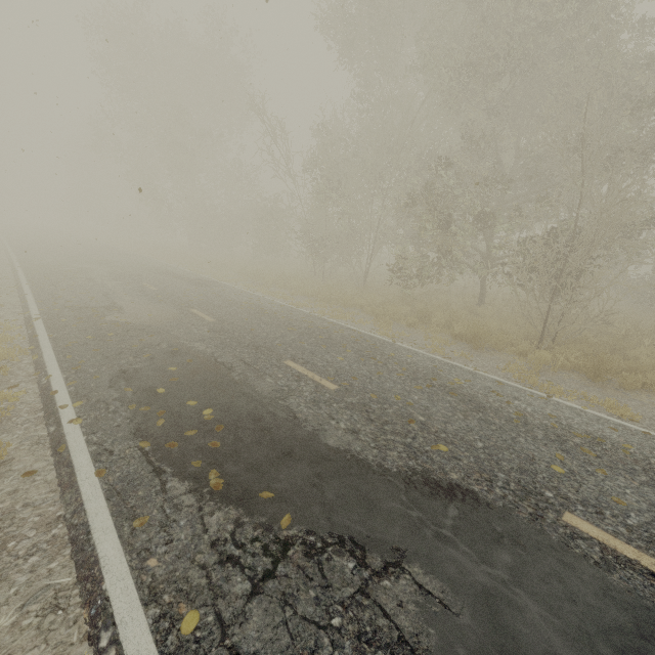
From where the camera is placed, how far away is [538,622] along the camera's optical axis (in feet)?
8.11

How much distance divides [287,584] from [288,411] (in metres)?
2.52

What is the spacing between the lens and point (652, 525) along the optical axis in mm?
3457

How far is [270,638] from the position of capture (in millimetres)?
2295

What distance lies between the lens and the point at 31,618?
243cm

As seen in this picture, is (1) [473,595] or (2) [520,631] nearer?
(2) [520,631]

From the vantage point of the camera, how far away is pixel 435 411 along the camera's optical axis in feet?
17.7

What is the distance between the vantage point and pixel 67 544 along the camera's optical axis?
2.97 meters

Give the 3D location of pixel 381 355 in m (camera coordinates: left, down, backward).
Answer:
(-1.29, 0.68, -7.87)

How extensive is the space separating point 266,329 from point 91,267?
13060 mm

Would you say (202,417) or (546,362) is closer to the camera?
(202,417)

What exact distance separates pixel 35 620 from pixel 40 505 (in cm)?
127

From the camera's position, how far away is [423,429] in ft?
15.9

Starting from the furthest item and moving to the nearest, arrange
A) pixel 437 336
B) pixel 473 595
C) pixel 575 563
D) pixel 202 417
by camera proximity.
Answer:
1. pixel 437 336
2. pixel 202 417
3. pixel 575 563
4. pixel 473 595

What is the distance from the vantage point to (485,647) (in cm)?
231

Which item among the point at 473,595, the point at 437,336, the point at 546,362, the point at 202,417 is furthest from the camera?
the point at 437,336

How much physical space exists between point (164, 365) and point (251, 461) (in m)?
3.34

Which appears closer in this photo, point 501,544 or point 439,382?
point 501,544

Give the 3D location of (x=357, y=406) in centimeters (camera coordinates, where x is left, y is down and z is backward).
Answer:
(-49, 129, -532)

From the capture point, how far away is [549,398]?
21.4ft

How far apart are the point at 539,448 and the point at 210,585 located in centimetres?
445
